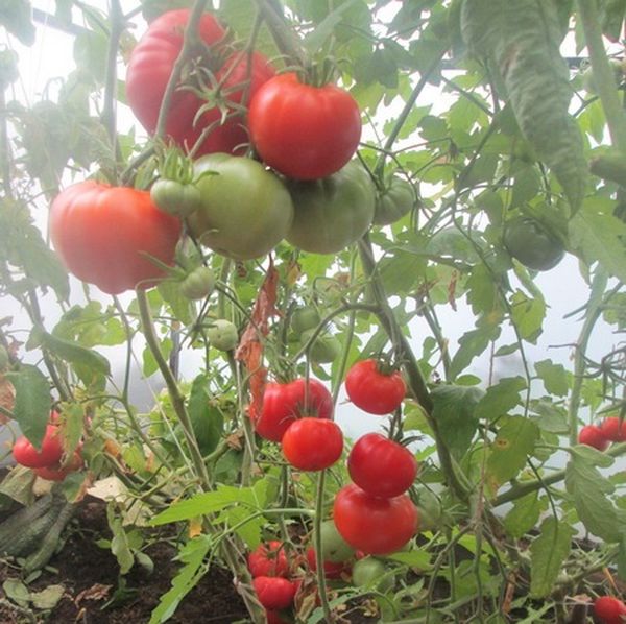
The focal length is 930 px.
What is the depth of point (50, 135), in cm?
78.8
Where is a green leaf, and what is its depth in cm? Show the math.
Location: (592, 497)
Edge pixels: (574, 448), (611, 542)
Size in the image = sqrt((611 - 574)**2 + (542 - 448)**2) = 101 px
Actual size ~ 8.9 cm
Distance from the camera = focal length * actual size / size in the image = 930 * 8.9 / 101 = 82.0 cm
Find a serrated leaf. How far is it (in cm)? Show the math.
Location: (549, 555)
Edge pixels: (535, 597), (557, 519)
Size in the image = sqrt((557 - 535)**2 + (597 - 519)**2) = 81 px
Actual size ~ 7.7 cm
Distance from the camera = focal length * actual size / size in the image = 930 * 7.7 / 81 = 88.4 cm
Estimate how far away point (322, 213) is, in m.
0.594
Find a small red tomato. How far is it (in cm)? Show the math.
Location: (374, 520)
Edge pixels: (333, 509), (415, 531)
Size in the image = sqrt((415 - 333)**2 + (531 - 509)**2) = 85 px
Actual size ~ 7.9 cm
Distance from the camera = focal length * actual size / size in the image = 930 * 7.9 / 85 = 86.4 cm
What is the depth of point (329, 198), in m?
0.596
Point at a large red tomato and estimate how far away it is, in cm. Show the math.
Location: (184, 99)
Edge pixels: (142, 37), (247, 138)
Size in the image = sqrt((247 - 142)**2 + (138 - 37)**2) = 146 px
Actual size ~ 9.3 cm
Distance from the camera = focal length * actual size / size in the image = 930 * 9.3 / 146 = 59.2 cm
